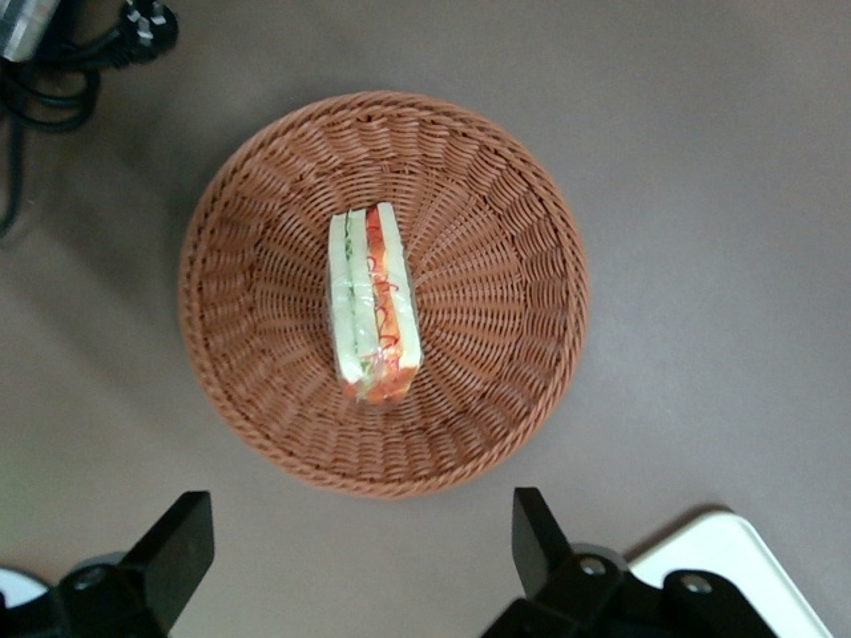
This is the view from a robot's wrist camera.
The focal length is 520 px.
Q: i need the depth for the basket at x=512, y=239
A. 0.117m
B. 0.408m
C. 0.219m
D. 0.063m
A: B. 0.408m
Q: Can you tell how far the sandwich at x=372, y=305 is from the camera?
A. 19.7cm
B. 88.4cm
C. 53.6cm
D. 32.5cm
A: D. 32.5cm
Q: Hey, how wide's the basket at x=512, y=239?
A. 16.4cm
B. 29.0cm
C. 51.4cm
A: B. 29.0cm
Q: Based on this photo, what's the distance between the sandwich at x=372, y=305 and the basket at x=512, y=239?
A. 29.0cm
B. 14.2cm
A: B. 14.2cm
